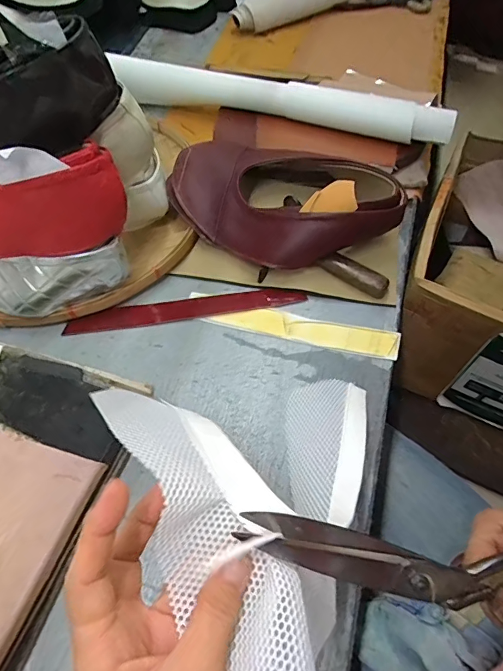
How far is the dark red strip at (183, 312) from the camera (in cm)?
49.5
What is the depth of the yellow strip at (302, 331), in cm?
48.8
